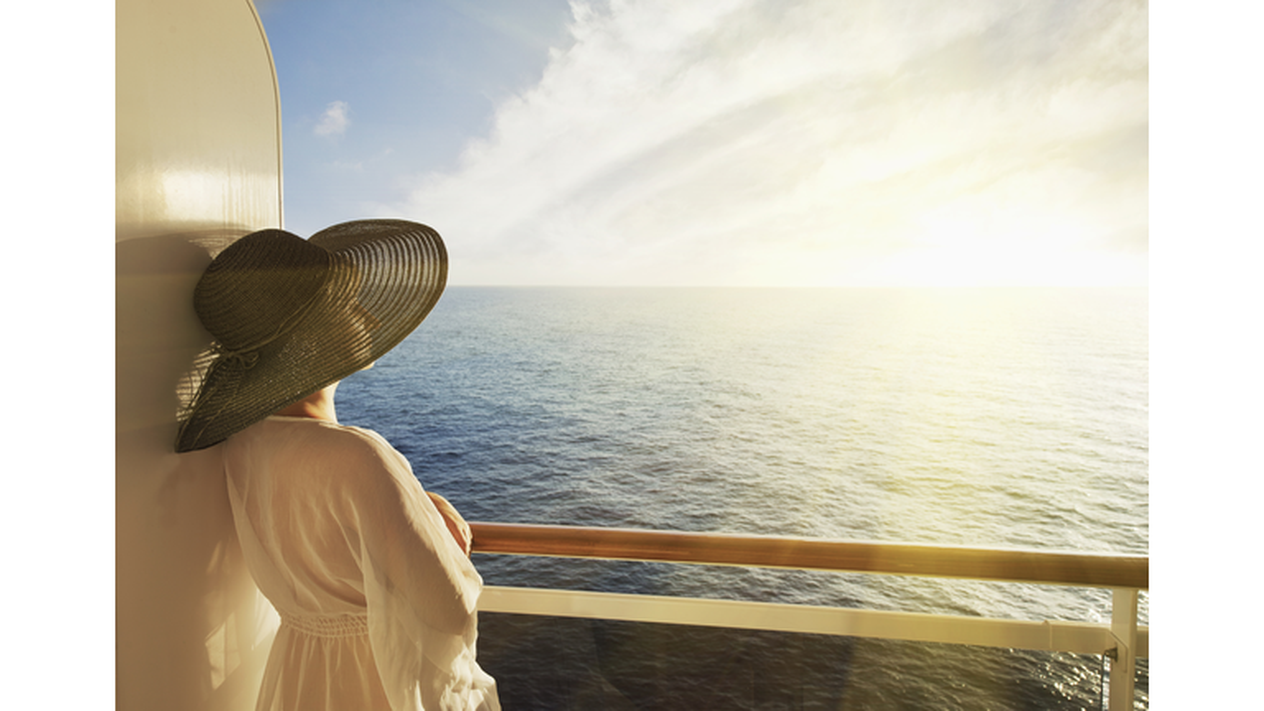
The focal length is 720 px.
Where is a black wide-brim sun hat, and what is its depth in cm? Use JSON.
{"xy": [305, 316], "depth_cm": 99.3}
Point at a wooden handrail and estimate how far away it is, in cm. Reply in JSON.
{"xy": [815, 557], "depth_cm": 133.7}
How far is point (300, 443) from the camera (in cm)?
101.5
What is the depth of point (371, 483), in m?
0.959
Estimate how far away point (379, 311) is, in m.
1.119
